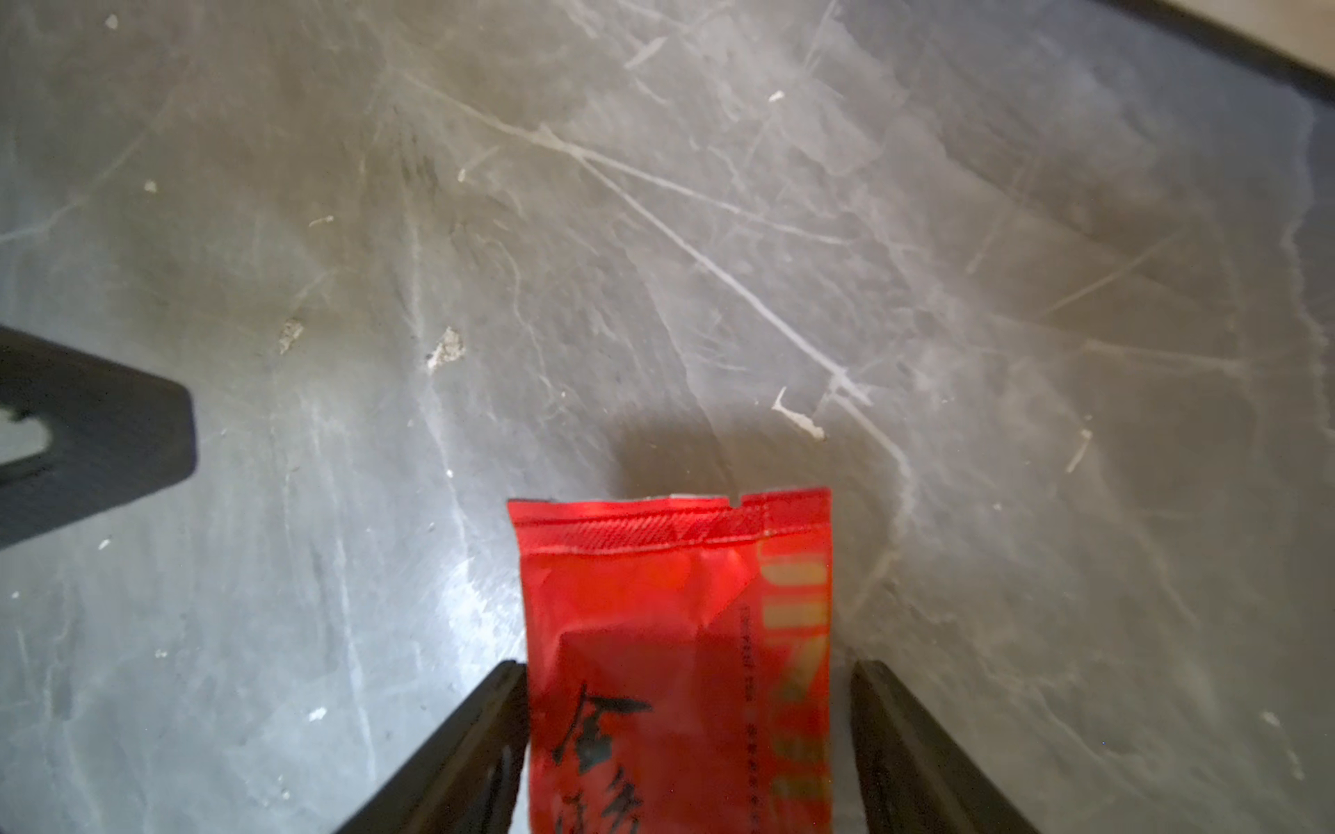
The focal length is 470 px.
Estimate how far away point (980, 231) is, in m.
0.10
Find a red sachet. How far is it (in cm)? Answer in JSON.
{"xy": [674, 592], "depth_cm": 8.0}
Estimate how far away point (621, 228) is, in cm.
11.4
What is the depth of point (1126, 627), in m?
0.10
